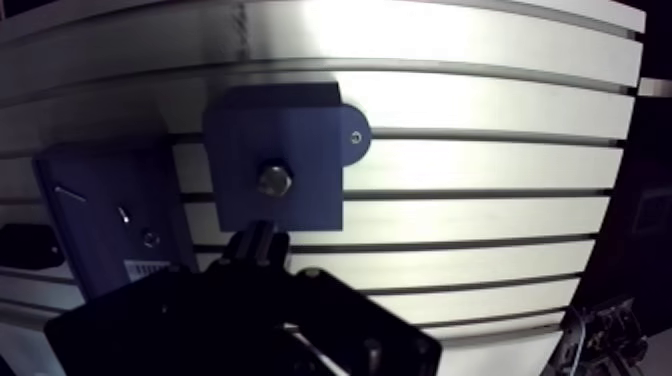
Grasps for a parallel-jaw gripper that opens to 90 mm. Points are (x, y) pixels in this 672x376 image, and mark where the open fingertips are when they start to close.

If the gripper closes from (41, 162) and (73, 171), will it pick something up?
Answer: No

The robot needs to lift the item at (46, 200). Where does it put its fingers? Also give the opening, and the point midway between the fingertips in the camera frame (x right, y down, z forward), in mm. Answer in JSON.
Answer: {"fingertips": [[48, 223], [84, 233]], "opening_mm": 43, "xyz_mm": [-244, 28, 289]}

